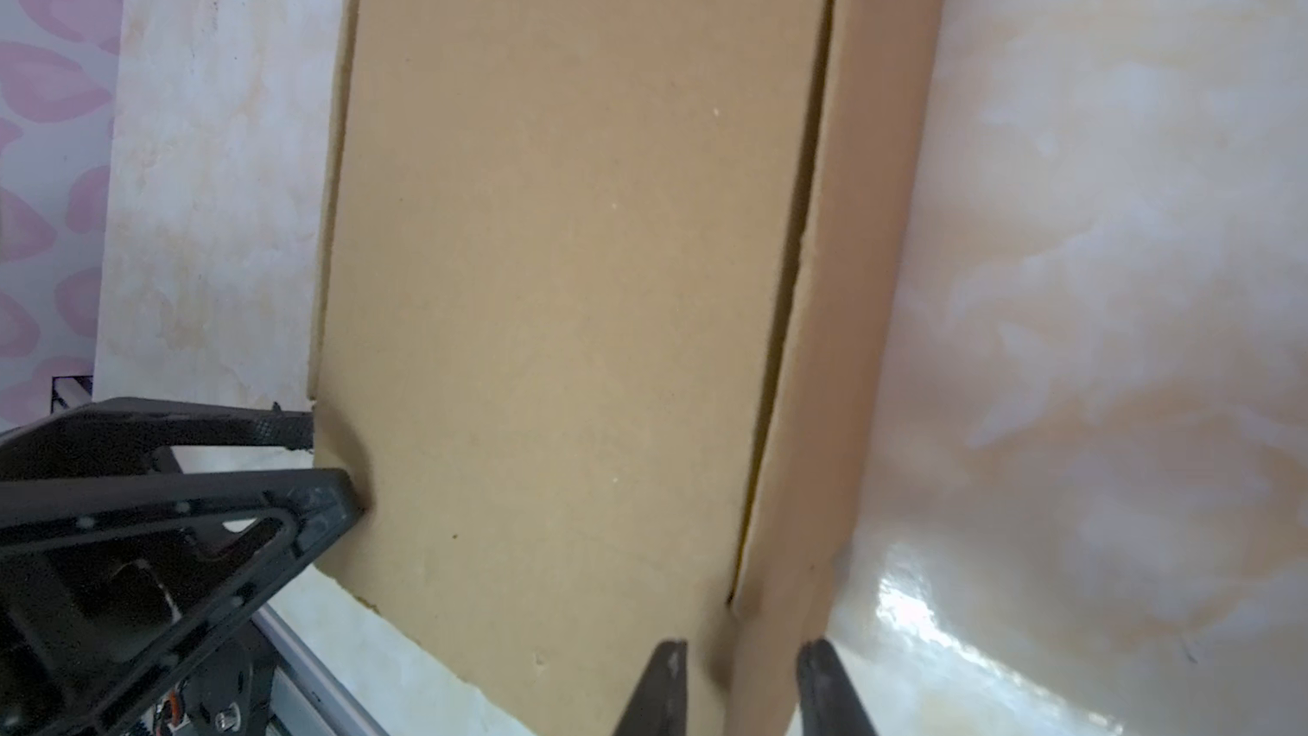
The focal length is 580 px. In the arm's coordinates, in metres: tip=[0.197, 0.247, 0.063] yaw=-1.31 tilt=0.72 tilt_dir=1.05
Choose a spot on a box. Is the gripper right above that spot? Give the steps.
Box: pixel (649, 4)
Spot straight below the gripper: (760, 650)
Gap right in the image ≈ -0.020 m
Gap up in the image ≈ 0.111 m
Image right, in the arm's axes = (cos(yaw), sin(yaw)) = (cos(-1.31), sin(-1.31)) = (0.258, -0.966)
Image up, in the arm's axes = (-sin(yaw), cos(yaw)) = (0.966, 0.258)
Move = gap right * image right + gap up * image up = -0.020 * (0.258, -0.966) + 0.111 * (0.966, 0.258) = (0.102, 0.048) m
Target = tip + move = (0.197, 0.247) + (0.102, 0.048) = (0.299, 0.295) m
Length of the move = sqrt(0.102^2 + 0.048^2) = 0.113 m
Lined up (within 0.02 m)? 0.113 >= 0.02, so no
